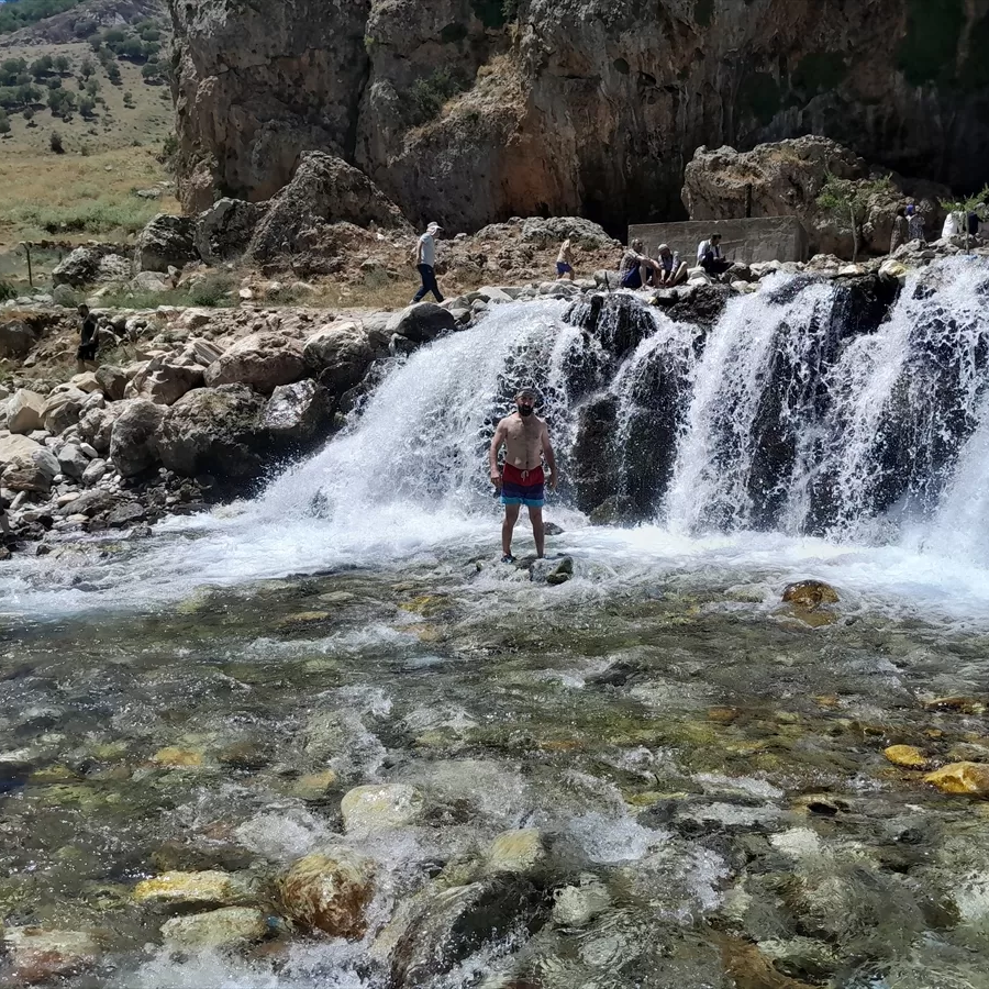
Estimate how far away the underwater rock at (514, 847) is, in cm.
388.5
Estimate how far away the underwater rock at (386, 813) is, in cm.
426.2
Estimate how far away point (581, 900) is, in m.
3.574
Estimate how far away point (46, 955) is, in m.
3.344
